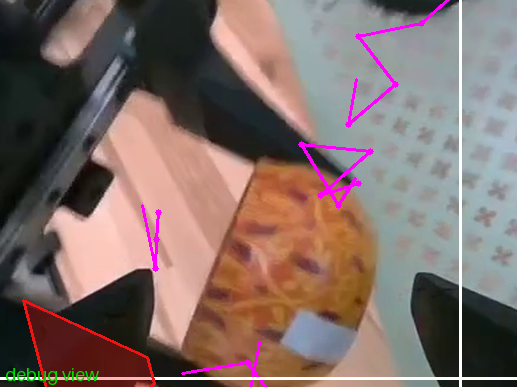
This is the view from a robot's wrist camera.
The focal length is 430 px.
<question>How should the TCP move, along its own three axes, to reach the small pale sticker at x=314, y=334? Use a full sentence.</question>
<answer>To bring the fingertips to the small pale sticker at x=314, y=334, the gripper must move 0.005 m to the right, 0.002 m down and 0.015 m back.</answer>
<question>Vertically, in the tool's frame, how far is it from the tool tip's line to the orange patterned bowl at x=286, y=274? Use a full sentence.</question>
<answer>The up/down offset of the orange patterned bowl at x=286, y=274 from the tool axis, in the end effector's frame, is 0.010 m up.</answer>
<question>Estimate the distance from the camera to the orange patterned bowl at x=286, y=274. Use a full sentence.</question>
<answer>From where the picture was taken, the orange patterned bowl at x=286, y=274 is about 0.095 m away.</answer>
